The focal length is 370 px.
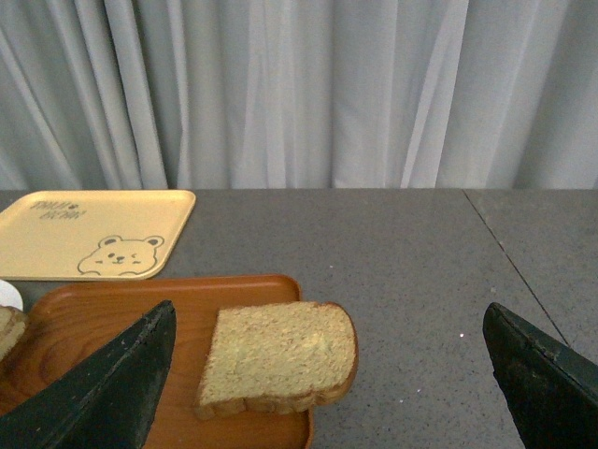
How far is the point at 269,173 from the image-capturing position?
66.5cm

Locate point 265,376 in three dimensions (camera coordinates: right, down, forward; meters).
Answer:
(-0.030, 0.131, 0.330)

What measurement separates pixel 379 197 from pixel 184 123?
0.354 meters

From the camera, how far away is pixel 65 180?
684 mm

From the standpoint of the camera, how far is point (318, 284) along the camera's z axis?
1.538ft

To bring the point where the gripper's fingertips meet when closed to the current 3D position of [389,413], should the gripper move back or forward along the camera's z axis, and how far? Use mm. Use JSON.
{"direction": "forward", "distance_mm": 230}

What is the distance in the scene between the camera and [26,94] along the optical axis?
1.949ft

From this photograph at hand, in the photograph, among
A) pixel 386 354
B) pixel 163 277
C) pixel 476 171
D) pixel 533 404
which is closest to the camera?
pixel 533 404

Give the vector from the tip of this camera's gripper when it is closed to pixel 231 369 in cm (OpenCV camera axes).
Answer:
(-7.0, 10.6, 24.0)

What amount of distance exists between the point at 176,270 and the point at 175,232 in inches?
3.38

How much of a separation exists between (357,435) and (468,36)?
1.731ft

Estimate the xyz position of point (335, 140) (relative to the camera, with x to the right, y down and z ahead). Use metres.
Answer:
(0.062, -0.149, 0.631)

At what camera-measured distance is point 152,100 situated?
24.07 inches

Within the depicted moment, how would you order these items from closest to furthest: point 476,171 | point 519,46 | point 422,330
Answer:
point 422,330, point 519,46, point 476,171

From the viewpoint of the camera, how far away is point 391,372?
1.196ft

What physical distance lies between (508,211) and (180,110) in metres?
0.564

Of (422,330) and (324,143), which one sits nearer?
(422,330)

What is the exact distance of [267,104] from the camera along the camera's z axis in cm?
58.5

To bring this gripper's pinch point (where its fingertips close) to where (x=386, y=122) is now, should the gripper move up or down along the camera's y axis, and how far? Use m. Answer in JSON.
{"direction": "up", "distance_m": 0.190}

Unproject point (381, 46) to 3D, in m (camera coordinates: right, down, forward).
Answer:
(0.114, -0.253, 0.513)

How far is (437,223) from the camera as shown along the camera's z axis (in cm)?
58.3

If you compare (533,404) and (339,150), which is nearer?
(533,404)

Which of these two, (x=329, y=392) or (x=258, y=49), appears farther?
(x=258, y=49)

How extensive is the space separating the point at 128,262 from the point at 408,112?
47.2cm

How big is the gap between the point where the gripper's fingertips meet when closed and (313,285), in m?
0.370

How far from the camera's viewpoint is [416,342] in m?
0.392

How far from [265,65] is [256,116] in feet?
0.265
